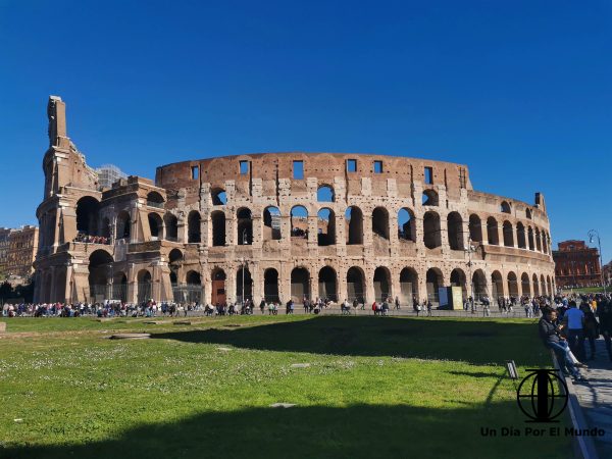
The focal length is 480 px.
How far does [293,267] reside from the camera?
135 ft

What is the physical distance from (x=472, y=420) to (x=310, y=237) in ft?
116

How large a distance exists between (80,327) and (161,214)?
822 inches

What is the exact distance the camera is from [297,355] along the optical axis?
44.3 feet

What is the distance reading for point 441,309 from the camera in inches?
1325

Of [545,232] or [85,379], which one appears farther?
[545,232]

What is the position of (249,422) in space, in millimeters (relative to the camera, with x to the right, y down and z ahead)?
(-725, 2477, 6137)

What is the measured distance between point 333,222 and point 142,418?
122ft

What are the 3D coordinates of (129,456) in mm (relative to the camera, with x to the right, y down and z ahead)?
(-1834, 2353, 4965)

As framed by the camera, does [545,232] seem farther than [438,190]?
Yes

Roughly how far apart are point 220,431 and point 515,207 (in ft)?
164

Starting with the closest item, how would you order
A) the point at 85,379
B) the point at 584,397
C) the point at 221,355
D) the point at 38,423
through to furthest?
1. the point at 38,423
2. the point at 584,397
3. the point at 85,379
4. the point at 221,355

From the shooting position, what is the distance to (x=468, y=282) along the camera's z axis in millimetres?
43875

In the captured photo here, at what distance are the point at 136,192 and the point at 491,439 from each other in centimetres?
4054

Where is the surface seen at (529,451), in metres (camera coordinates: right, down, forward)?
(2.40, 2.38, 5.14)

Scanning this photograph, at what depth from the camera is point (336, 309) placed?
37250mm

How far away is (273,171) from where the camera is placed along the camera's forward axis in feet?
140

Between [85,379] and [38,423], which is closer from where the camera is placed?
[38,423]

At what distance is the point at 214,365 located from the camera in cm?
1121

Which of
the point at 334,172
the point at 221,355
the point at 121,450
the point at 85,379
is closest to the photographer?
the point at 121,450

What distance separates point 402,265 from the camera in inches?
1652

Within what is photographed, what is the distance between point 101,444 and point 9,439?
1149mm

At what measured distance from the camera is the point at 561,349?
29.8 ft
